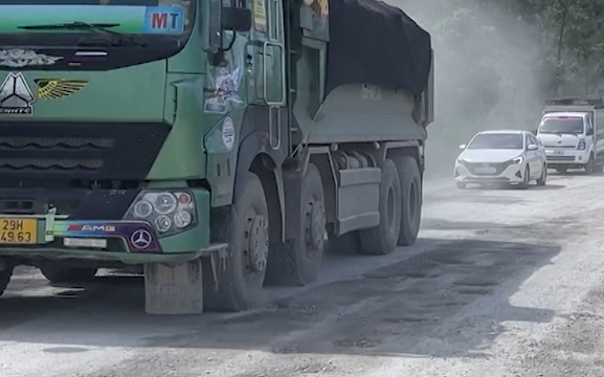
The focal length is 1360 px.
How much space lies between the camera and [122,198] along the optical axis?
9565 mm

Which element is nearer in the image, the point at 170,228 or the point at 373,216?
the point at 170,228

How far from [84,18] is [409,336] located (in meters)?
3.24

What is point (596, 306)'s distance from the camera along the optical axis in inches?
460

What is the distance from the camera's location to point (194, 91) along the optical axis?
950cm

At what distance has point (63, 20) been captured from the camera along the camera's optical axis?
9.56 meters

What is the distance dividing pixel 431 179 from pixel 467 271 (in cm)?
2410

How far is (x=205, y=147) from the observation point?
381 inches

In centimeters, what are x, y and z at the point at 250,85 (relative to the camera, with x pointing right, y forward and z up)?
(-40, 1064, 81)

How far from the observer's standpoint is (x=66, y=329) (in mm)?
10049

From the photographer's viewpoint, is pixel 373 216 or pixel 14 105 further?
pixel 373 216

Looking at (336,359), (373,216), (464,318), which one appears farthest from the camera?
(373,216)

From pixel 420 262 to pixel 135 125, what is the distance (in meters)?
6.50

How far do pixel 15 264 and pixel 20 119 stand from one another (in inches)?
61.2

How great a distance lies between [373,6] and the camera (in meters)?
15.3

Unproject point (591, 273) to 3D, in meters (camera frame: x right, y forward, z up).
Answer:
(3.04, 14.16, -0.90)

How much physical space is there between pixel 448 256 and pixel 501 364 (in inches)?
290

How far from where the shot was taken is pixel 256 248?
433 inches

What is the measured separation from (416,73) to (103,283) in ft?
19.3

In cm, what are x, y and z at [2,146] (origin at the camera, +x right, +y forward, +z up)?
(-211, 970, 30)

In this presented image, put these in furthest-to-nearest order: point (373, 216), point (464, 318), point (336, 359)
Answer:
point (373, 216) → point (464, 318) → point (336, 359)

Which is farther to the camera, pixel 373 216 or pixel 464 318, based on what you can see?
pixel 373 216

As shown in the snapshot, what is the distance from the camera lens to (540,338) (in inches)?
387
